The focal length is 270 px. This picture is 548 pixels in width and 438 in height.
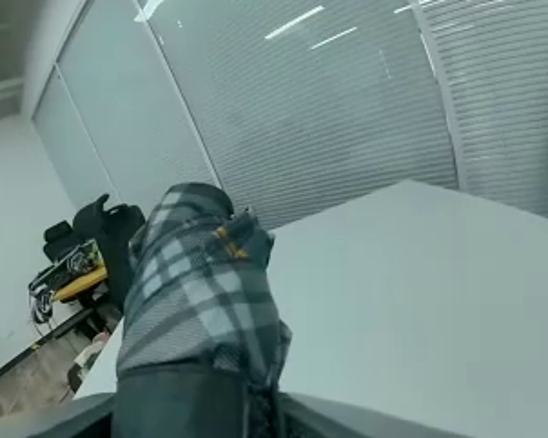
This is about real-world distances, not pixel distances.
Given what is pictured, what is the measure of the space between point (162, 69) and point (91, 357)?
1.40m

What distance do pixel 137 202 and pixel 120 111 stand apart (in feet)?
2.15

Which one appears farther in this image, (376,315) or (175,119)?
(175,119)

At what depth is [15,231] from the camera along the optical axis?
6.477 ft

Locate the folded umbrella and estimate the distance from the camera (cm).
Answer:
[191,324], 8.0 cm

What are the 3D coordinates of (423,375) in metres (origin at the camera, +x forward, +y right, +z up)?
(0.276, 0.177, -0.168)

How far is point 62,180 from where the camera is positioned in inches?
89.81

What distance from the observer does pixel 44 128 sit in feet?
6.68

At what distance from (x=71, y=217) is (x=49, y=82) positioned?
140.6 cm

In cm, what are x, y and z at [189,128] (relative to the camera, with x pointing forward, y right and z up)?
(135.4, -41.9, 47.8)

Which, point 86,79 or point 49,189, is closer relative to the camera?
point 86,79

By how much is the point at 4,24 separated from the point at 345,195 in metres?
2.97

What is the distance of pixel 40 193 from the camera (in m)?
2.19

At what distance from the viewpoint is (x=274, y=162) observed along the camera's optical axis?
123.9 centimetres

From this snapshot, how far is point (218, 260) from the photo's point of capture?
0.10 meters

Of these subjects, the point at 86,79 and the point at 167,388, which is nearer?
the point at 167,388

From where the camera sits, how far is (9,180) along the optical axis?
1.95 meters

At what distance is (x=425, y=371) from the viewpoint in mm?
280
